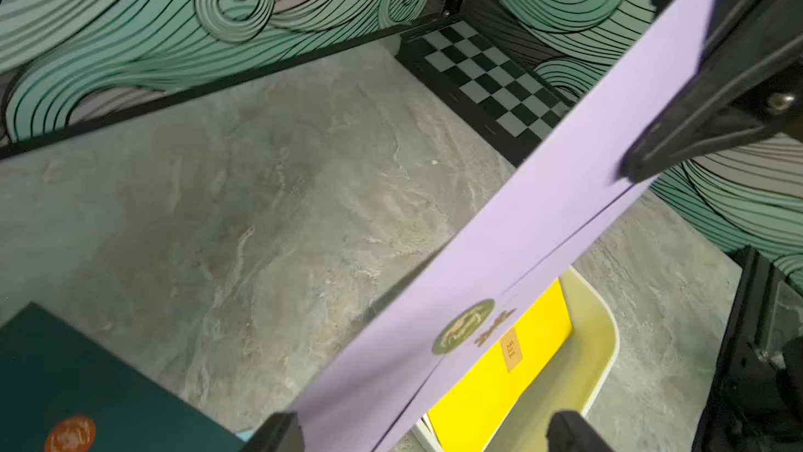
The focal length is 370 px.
1. To centre the dark green envelope near 37,375 by extending the frame, which side should I extend, right or left?
left
2. Would tapping the dark green envelope near 37,375 from the left move it closer to the middle of the image?
yes
